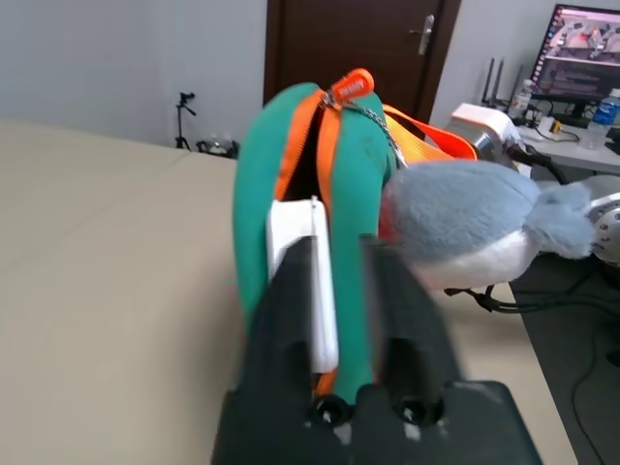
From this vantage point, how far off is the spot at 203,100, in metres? 2.477 metres
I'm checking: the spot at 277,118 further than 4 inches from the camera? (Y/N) Y
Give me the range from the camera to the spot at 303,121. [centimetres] 21.2 centimetres
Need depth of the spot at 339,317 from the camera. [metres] 0.191 metres
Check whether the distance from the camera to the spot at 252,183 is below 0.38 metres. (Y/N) Y
